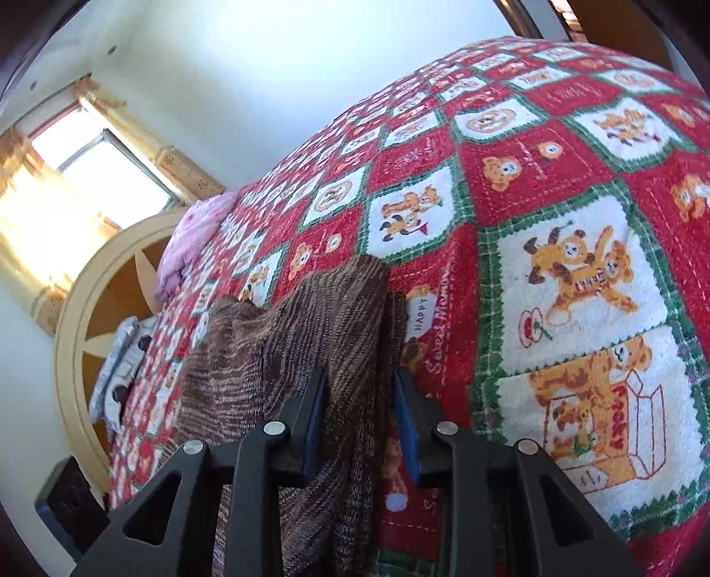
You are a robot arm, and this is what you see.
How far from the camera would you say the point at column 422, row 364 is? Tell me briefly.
Maybe 111 millimetres.
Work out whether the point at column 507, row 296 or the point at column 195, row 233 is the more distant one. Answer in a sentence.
My answer is the point at column 195, row 233.
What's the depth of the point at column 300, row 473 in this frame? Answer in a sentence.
Its depth is about 61 millimetres.
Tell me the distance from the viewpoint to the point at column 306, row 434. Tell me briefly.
About 75 millimetres from the camera.
